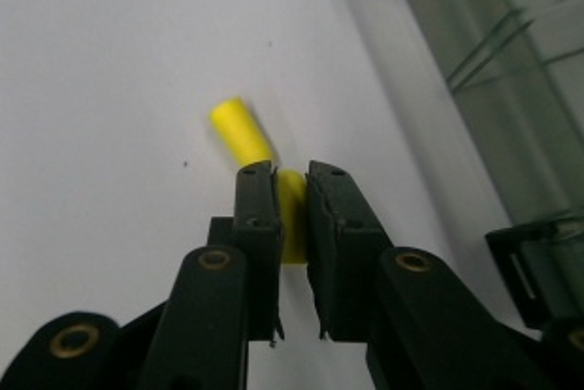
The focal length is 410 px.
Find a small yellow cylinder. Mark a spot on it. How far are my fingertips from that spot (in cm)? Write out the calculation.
Where the fingertips would meet: at (280, 187), depth ~ 11.2 cm
Small yellow cylinder: at (236, 127), depth ~ 12.4 cm
Ahead = object depth - fingertip depth = 12.4 - 11.2 = 1.2 cm
Right of the fingertips ~ -1.2 cm
Down from the fingertips ~ -1.8 cm
Straight-line distance = sqrt(ahead**2 + right**2 + down**2) = sqrt(1.2**2 + (-1.2)**2 + (-1.8)**2) = 2.5 cm
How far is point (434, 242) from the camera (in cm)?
12.4
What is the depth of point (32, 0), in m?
0.153
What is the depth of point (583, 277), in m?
0.092
